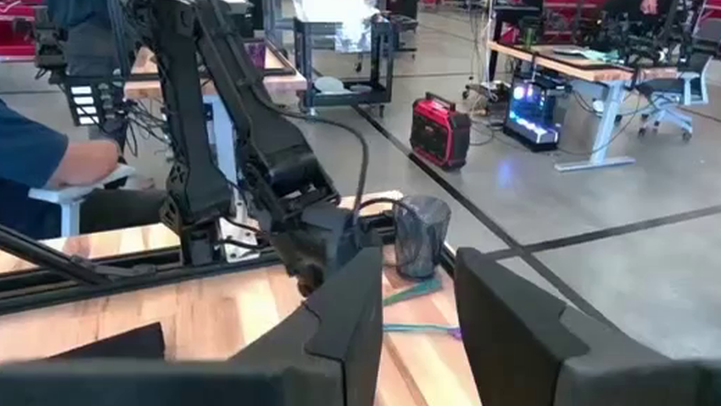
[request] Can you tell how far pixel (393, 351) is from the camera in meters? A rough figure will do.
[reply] 0.6 m
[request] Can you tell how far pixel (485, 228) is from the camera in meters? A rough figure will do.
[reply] 2.5 m
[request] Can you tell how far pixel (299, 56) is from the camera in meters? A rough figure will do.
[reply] 3.7 m
